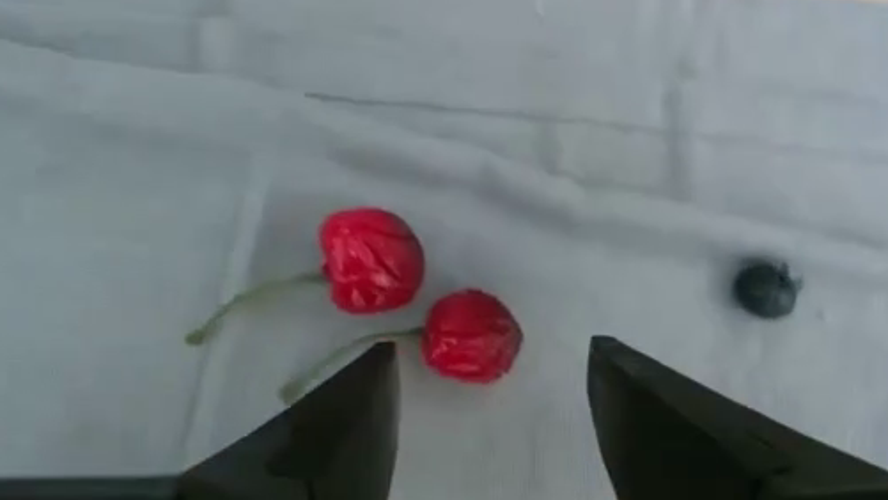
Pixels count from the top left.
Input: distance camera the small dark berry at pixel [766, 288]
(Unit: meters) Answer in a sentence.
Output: The small dark berry at pixel [766, 288] appears at a camera distance of 0.15 meters.
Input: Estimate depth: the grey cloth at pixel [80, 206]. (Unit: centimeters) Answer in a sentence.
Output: The grey cloth at pixel [80, 206] appears at a camera distance of 12 centimeters.
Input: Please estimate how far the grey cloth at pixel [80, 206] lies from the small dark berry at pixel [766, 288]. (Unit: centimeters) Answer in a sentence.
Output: In the real scene, the grey cloth at pixel [80, 206] and the small dark berry at pixel [766, 288] are separated by 16 centimeters, point to point.
